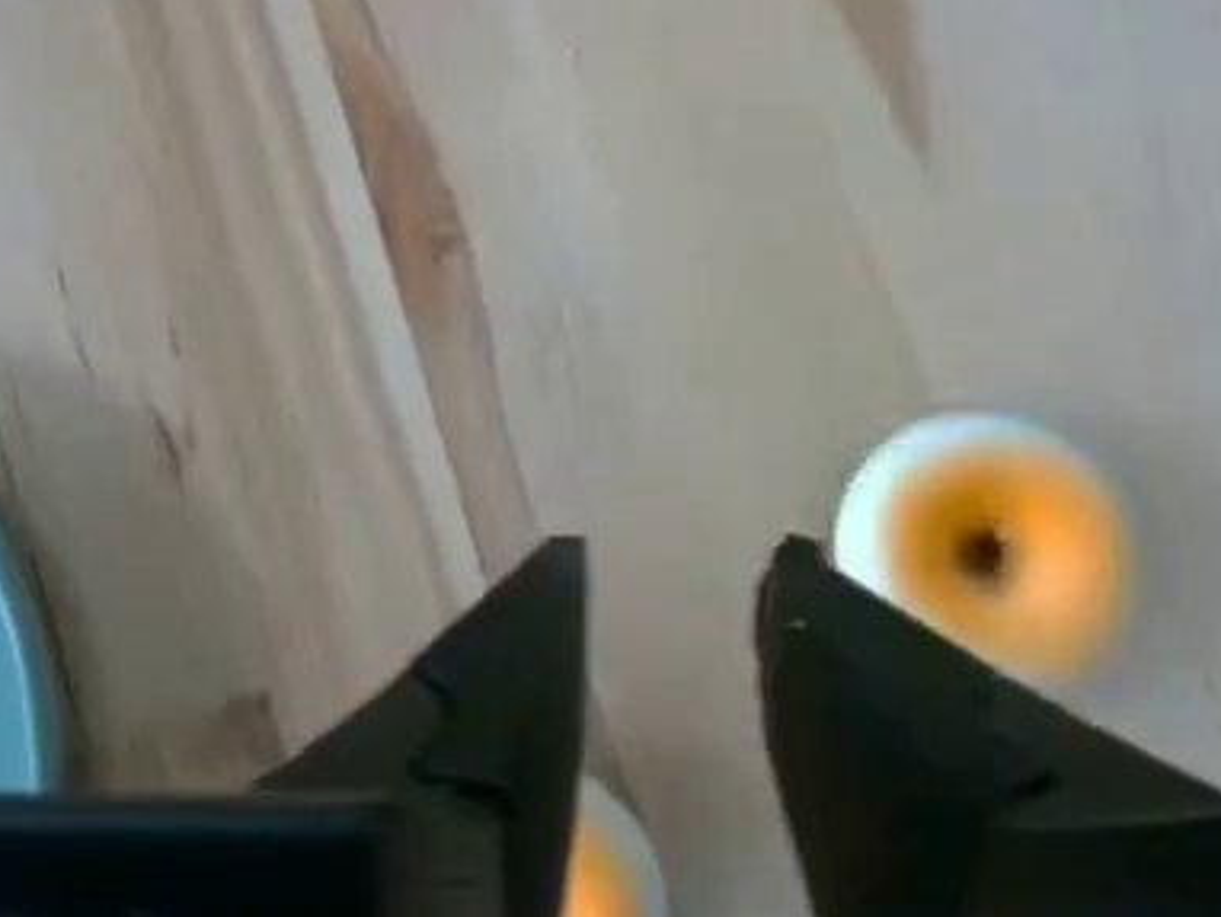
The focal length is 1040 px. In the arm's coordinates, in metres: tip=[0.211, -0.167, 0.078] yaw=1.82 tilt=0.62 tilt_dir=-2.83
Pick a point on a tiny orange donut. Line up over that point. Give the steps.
Tiny orange donut: pixel (605, 905)
Spot straight below the gripper: (669, 639)
Gap right in the picture ~ -0.012 m
Gap up in the picture ~ -0.042 m
Picture right, in the arm's axes = (cos(yaw), sin(yaw)) = (cos(1.82), sin(1.82)) = (-0.247, 0.969)
Picture up, in the arm's axes = (-sin(yaw), cos(yaw)) = (-0.969, -0.247)
Move = gap right * picture right + gap up * picture up = -0.012 * (-0.247, 0.969) + (-0.042) * (-0.969, -0.247) = (0.044, -0.001) m
Goal = tip + move = (0.211, -0.167) + (0.044, -0.001) = (0.255, -0.168) m
Length of the move = sqrt(0.044**2 + (-0.001)**2) = 0.044 m
Lined up before the move (within 0.02 m)? 0.044 >= 0.02, so no
